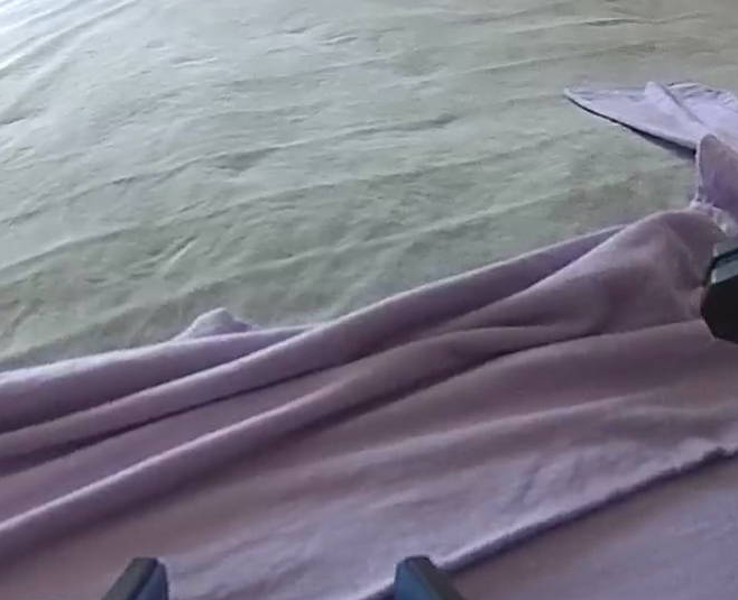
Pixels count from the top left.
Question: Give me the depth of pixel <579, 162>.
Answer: 14.2 in.

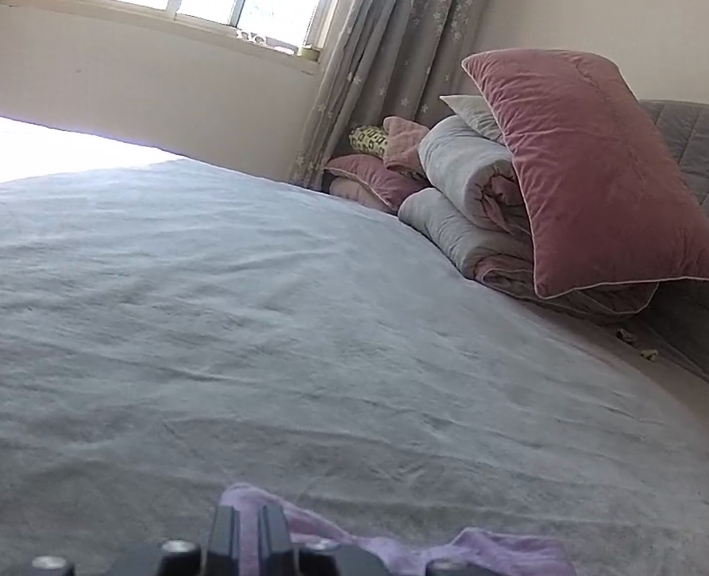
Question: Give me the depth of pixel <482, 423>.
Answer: 18.3 in.

